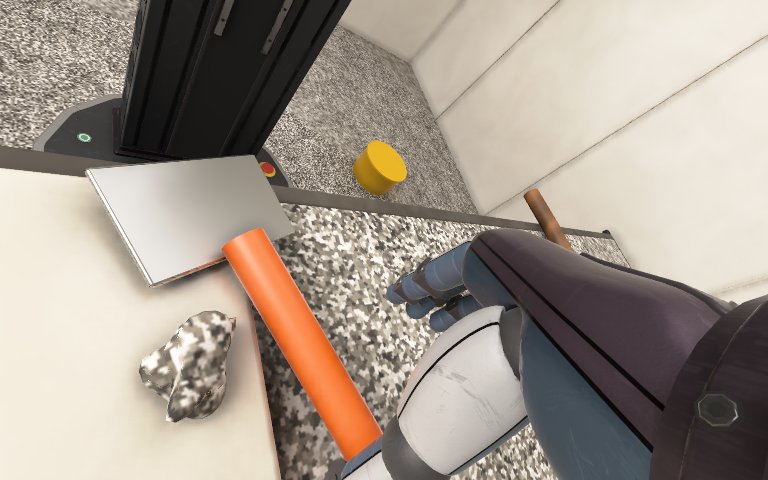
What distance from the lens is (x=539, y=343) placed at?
0.062 metres

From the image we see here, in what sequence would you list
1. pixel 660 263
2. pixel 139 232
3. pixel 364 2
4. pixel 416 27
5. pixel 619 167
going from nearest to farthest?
1. pixel 139 232
2. pixel 660 263
3. pixel 619 167
4. pixel 364 2
5. pixel 416 27

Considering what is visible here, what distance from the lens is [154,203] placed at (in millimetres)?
140

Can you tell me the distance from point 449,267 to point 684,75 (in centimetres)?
196.6

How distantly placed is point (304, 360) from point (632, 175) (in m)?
1.898

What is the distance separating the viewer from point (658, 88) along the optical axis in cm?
153.6

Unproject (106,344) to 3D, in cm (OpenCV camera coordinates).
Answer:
(-9.6, 3.6, 12.0)

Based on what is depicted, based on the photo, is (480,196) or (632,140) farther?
(480,196)

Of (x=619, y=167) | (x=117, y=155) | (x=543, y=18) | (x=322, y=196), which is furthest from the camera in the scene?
(x=543, y=18)

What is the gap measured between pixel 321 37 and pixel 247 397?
2.122 ft

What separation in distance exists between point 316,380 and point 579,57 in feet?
7.115

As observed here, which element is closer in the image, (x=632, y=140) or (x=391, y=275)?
(x=391, y=275)

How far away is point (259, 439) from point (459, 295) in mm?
110

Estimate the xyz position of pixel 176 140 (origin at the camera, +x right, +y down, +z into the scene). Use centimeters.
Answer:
(-43.8, -21.0, 73.2)

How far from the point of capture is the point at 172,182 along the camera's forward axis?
5.89 inches

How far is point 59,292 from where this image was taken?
0.118 metres

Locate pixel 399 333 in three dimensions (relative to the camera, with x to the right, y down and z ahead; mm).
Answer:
(10, 63, 233)

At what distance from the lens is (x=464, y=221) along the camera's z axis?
1.193 feet

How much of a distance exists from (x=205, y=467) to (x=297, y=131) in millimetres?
1484

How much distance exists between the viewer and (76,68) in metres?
0.998

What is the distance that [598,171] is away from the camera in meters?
1.698

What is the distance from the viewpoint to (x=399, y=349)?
226 millimetres

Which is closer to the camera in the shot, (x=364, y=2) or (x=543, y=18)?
(x=543, y=18)
